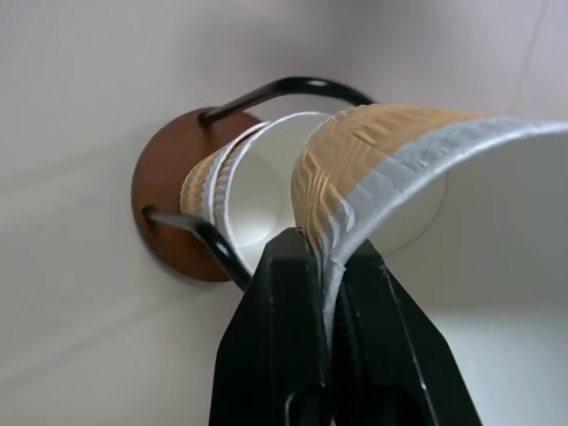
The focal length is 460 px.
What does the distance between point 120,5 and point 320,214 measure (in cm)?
24.0

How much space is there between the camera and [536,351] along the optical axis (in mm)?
107

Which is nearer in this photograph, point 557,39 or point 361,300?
point 361,300

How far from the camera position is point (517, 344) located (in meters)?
0.110

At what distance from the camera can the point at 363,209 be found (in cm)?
7.2

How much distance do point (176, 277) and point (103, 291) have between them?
4.3cm

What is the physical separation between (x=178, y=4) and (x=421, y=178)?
259mm

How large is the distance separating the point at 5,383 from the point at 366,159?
0.816 ft

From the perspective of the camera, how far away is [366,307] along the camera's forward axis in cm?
6.6

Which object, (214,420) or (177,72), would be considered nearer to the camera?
(214,420)

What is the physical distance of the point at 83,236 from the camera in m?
0.254

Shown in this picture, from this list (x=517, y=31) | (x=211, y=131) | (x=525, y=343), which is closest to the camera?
(x=525, y=343)

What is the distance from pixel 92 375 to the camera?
10.23 inches

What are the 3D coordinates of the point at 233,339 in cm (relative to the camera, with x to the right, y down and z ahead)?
(-0.7, 1.7, 6.3)

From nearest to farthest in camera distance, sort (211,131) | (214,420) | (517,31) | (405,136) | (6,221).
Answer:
(214,420)
(405,136)
(6,221)
(211,131)
(517,31)

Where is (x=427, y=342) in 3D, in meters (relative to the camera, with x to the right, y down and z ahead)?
(0.020, 0.018, 0.064)

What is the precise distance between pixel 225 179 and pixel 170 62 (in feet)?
0.336

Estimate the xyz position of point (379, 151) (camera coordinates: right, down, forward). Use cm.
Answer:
(1.7, -1.1, 8.0)

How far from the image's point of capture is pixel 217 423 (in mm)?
58

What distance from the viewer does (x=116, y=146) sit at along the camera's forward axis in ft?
0.855

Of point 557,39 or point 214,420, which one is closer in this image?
point 214,420

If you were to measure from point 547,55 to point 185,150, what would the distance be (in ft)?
1.360

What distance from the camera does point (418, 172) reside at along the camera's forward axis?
0.230 feet
